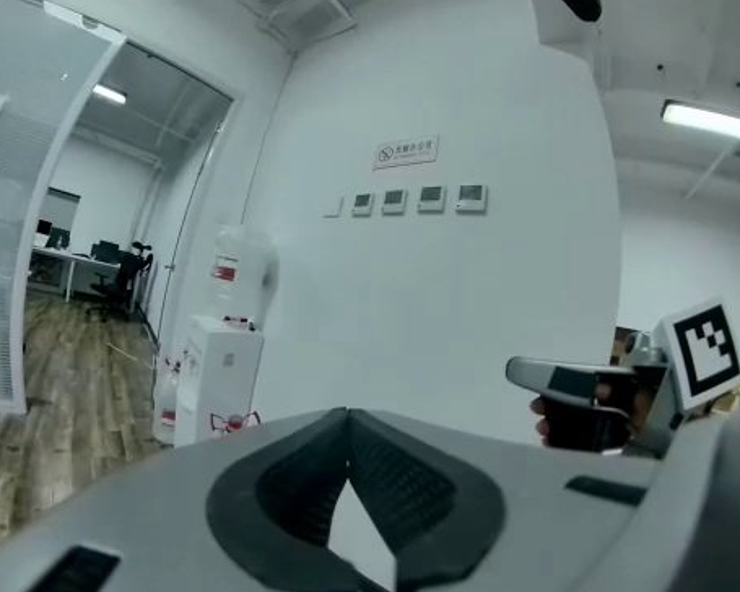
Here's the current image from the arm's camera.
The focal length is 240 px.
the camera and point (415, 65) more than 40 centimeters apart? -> yes
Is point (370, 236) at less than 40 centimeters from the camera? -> no
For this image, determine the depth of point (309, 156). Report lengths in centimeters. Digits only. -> 115.1
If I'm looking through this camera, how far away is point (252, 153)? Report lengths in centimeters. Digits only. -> 149.5
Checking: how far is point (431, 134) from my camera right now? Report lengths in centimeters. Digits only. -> 79.3
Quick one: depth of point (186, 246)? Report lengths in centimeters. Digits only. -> 132.0
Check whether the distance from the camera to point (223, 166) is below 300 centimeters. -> yes
